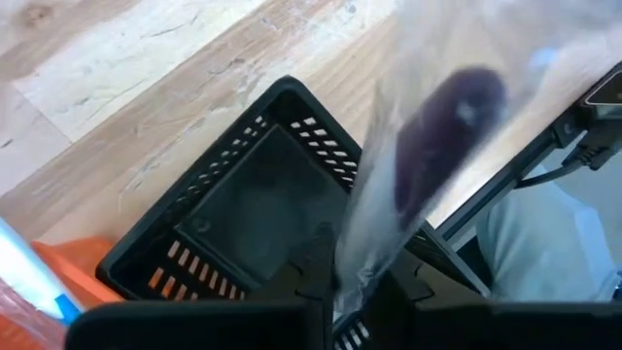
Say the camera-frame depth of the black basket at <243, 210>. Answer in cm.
18.9

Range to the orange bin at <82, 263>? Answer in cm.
12.4

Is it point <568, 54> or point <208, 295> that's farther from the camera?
point <568, 54>

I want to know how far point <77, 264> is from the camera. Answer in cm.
12.0

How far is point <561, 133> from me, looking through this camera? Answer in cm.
24.3

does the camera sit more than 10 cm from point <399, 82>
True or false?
True

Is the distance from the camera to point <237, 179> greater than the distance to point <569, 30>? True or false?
False

